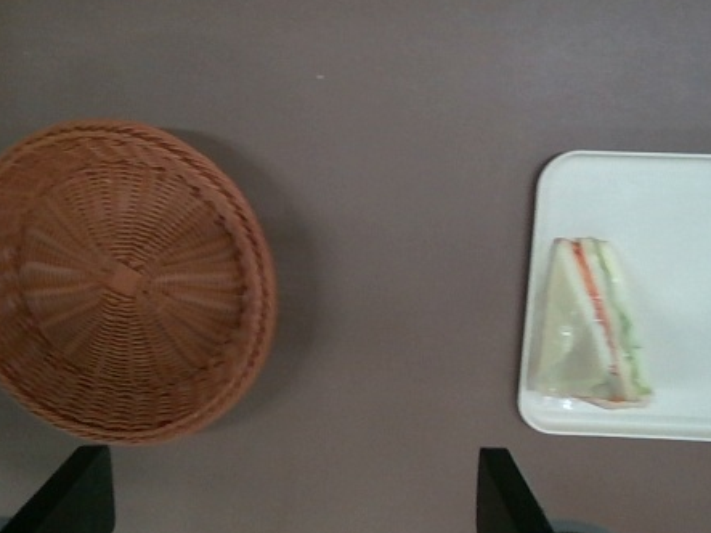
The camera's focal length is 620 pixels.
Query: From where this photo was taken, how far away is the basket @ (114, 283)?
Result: 22.8 in
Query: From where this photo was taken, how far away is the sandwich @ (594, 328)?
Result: 20.1 in
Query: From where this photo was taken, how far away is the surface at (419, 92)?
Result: 21.2 in
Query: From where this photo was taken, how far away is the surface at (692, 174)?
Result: 21.2 in
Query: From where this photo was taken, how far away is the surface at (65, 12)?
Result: 21.2 in
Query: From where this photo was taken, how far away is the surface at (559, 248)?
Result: 21.9 in
